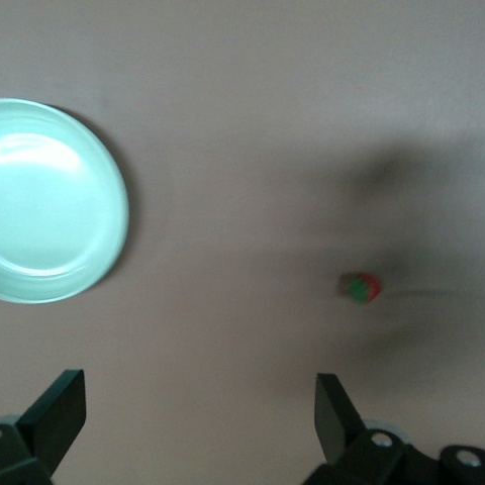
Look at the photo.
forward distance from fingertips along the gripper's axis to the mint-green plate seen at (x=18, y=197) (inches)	9.3
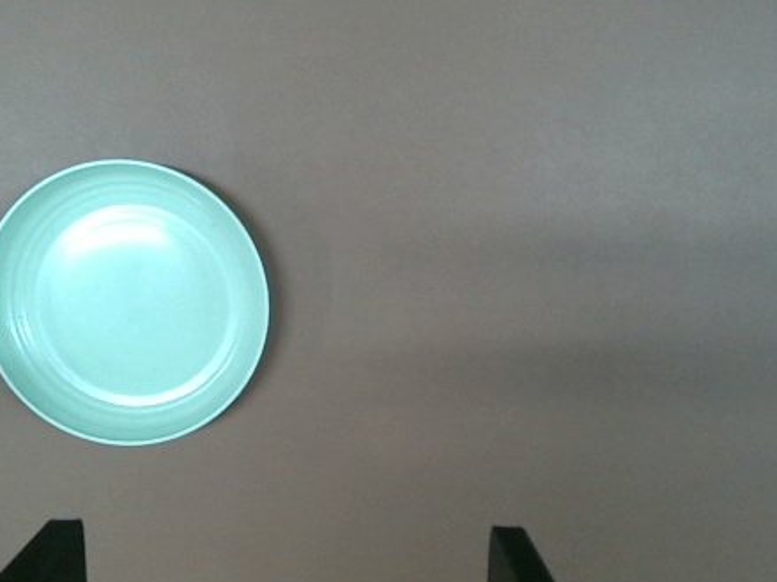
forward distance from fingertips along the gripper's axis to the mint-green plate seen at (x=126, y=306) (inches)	13.0
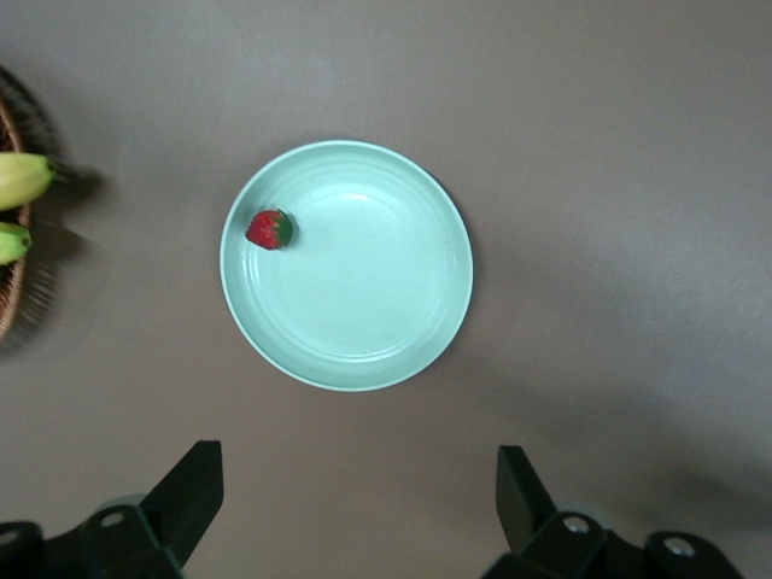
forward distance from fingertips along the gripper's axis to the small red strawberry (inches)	7.8
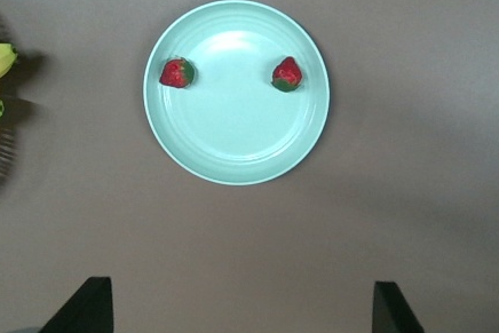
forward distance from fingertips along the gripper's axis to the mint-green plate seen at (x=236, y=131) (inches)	13.5
